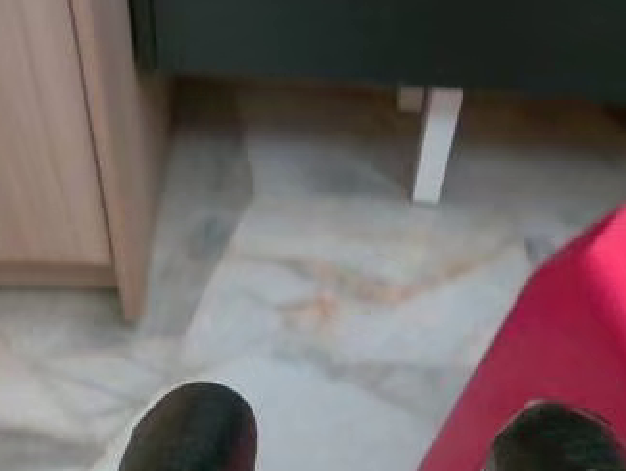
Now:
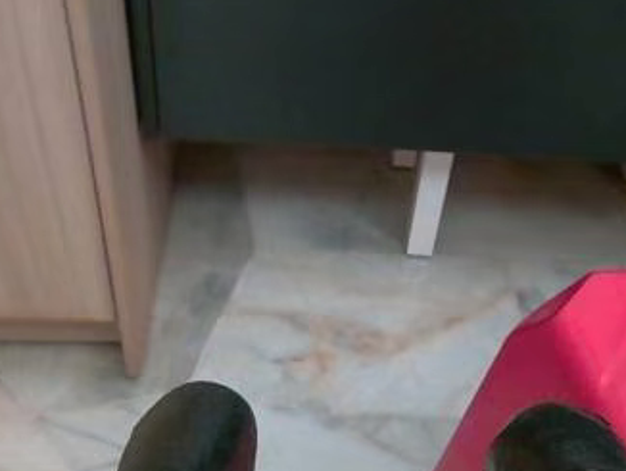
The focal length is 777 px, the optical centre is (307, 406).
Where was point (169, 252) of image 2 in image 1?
[167, 196]
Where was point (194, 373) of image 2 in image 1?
[193, 320]
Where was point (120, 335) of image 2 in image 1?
[116, 281]
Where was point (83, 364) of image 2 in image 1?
[79, 310]
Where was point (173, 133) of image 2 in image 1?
[170, 67]
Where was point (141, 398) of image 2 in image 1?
[139, 345]
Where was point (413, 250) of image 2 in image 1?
[419, 197]
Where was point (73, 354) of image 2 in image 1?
[69, 300]
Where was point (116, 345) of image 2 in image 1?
[113, 290]
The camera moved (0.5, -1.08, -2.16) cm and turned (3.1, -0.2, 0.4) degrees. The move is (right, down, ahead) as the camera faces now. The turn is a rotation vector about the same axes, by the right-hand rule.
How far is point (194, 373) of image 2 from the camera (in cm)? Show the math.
Same point in image 1: (193, 320)
Lens distortion: small
Corrected for the turn = (193, 320) rotated by (-3.1, 0.2, -0.4) degrees = (196, 363)
Disparity in y = 363 - 373 = -10 px
Pixels from centre = 363 - 406 = -43 px
Depth = (focal length × move down - pixels from centre × move ahead) / disparity = (777 × (-1.08) - (-43) × (-2.16)) / (-10) = (-839.16 - 92.88) / (-10) = -932.04 / (-10) = 93.2 cm
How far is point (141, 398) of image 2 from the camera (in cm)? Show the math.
Same point in image 1: (139, 345)
Lens distortion: small
Corrected for the turn = (139, 345) rotated by (-3.1, 0.2, -0.4) degrees = (142, 388)
Disparity in y = 388 - 398 = -10 px
Pixels from centre = 388 - 406 = -18 px
Depth = (focal length × move down - pixels from centre × move ahead) / disparity = (777 × (-1.08) - (-18) × (-2.16)) / (-10) = (-839.16 - 38.88) / (-10) = -878.04 / (-10) = 87.8 cm
